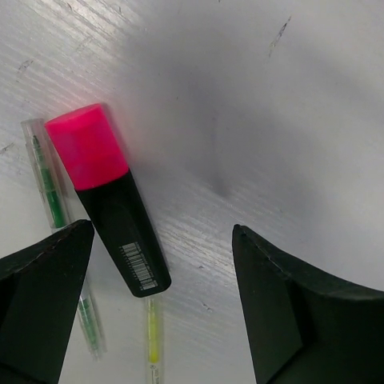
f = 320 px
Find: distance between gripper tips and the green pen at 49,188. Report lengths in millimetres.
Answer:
~58 millimeters.
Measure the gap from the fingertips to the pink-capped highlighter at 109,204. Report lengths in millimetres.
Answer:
~27 millimeters.
